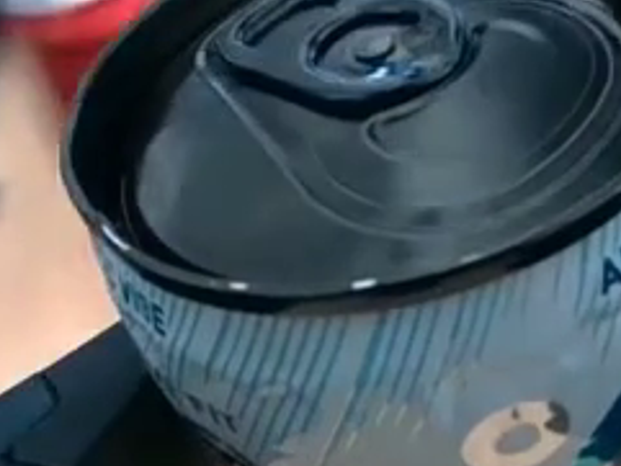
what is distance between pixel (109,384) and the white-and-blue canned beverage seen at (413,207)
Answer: About 32 millimeters.
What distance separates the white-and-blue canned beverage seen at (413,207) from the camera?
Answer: About 64 millimeters.
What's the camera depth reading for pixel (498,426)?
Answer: About 62 millimeters.
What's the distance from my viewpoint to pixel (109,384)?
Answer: About 75 millimeters.
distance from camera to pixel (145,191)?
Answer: About 75 millimeters.
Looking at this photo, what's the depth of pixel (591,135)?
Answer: About 63 millimeters.
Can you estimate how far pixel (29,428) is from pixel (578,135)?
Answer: About 48 millimeters.
